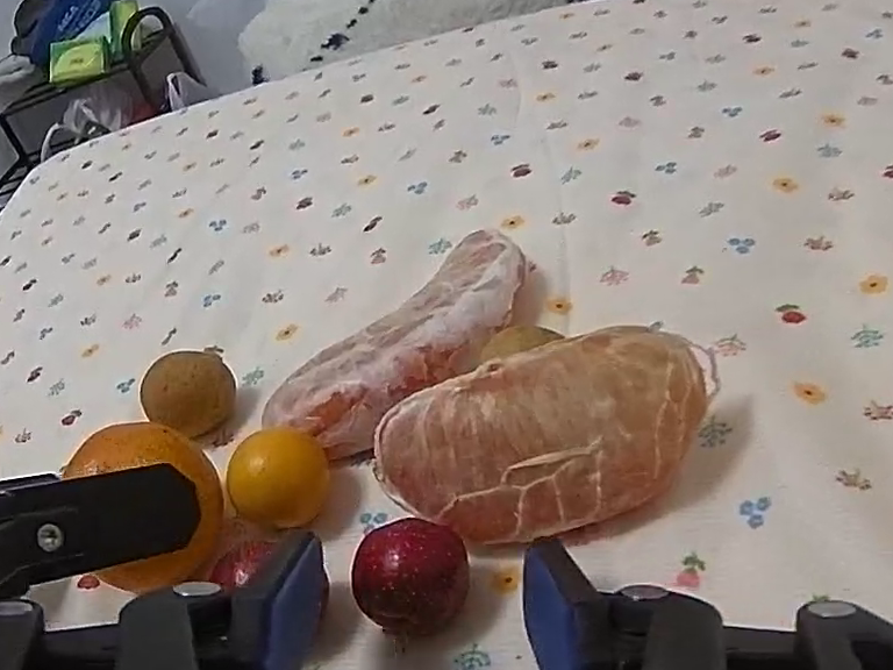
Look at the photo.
Input: Tell me which way the small yellow fruit at (x=277, y=474) should move sideways to be centred in the frame.
1) left 2) right
Output: 2) right
Input: As the camera sees it, how much left or right, up or down, and forward or back does the small yellow fruit at (x=277, y=474) need to travel to get to the small dark red fruit at (x=409, y=576)?
1) 3.2 centimeters left / 1.5 centimeters down / 3.4 centimeters back 2) 3.2 centimeters right / 1.5 centimeters down / 3.4 centimeters back
Output: 2) 3.2 centimeters right / 1.5 centimeters down / 3.4 centimeters back
Input: Is the small dark red fruit at (x=409, y=576) too wide to fit between gripper fingers that open to 1 centimeter?
1) Yes 2) No
Output: 1) Yes
